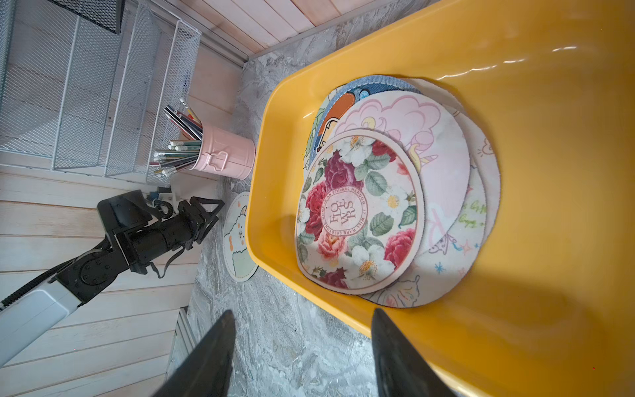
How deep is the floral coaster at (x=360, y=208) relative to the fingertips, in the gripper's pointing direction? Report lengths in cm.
roughly 15.7 cm
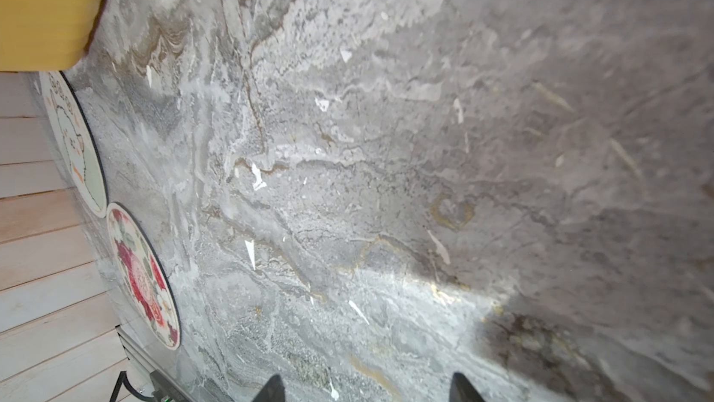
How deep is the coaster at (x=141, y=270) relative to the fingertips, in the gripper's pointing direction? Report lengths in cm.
roughly 21.9 cm
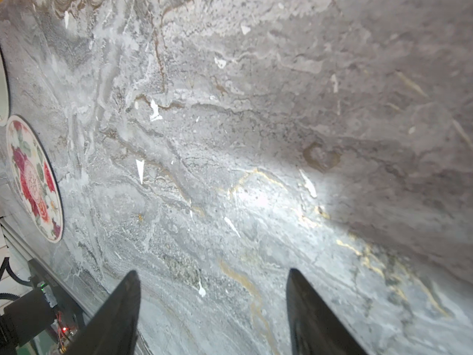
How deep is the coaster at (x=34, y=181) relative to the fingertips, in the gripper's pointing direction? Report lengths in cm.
roughly 23.5 cm
